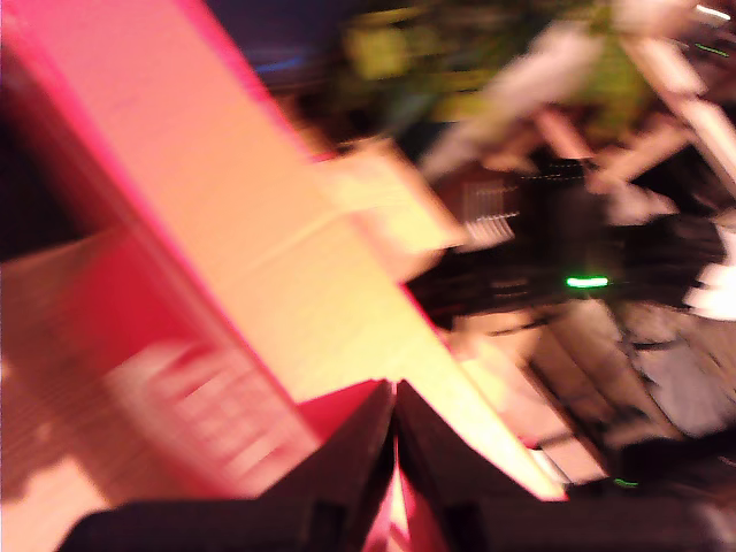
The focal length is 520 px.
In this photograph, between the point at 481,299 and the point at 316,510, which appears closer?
the point at 316,510

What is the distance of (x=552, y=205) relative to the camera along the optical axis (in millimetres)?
362

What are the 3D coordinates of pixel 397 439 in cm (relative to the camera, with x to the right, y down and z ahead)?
(0.4, 3.4, 11.5)

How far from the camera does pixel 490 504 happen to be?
0.187ft

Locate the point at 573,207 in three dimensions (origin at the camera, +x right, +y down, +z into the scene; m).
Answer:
(0.133, -0.055, 0.361)

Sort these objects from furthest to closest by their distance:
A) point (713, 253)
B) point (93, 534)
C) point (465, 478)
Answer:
1. point (713, 253)
2. point (465, 478)
3. point (93, 534)

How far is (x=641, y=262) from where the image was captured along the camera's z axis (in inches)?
14.24

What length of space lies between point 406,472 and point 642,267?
0.313 metres

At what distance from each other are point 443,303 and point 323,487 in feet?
1.082

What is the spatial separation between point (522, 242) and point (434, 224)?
0.065 metres

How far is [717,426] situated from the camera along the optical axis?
1.590 feet

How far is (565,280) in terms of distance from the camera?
14.82 inches

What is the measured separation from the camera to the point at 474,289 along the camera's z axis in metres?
0.395

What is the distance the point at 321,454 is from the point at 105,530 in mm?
42

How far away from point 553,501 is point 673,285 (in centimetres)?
36.1

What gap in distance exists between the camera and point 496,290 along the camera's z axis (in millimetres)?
392

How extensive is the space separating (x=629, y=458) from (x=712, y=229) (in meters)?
0.278

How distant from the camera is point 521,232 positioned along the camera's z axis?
1.218 ft

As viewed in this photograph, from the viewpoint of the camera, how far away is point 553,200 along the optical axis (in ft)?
1.187

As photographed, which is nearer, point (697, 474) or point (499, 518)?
point (499, 518)

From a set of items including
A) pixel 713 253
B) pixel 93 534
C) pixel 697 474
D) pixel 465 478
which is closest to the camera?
pixel 93 534

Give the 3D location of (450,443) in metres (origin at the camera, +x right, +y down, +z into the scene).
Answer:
(0.013, 0.029, 0.097)

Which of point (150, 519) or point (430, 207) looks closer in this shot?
point (150, 519)
